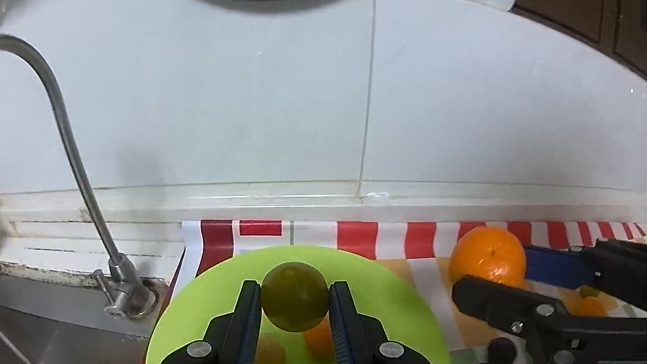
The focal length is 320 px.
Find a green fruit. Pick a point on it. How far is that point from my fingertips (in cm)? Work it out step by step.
Where the fingertips would meet: at (294, 292), depth ≈ 13.1 cm
Green fruit: at (293, 288), depth ≈ 11.4 cm
Ahead = object depth - fingertip depth = 11.4 - 13.1 = -1.7 cm
Right of the fingertips ≈ 0.0 cm
Down from the fingertips ≈ -0.6 cm
Distance = √(ahead² + right² + down²) = √((-1.7)² + 0.0² + (-0.6)²) = 1.8 cm
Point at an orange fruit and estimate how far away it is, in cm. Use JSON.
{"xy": [492, 254], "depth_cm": 12.2}
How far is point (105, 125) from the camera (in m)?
0.266
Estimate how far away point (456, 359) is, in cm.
21.1
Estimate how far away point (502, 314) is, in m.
0.103
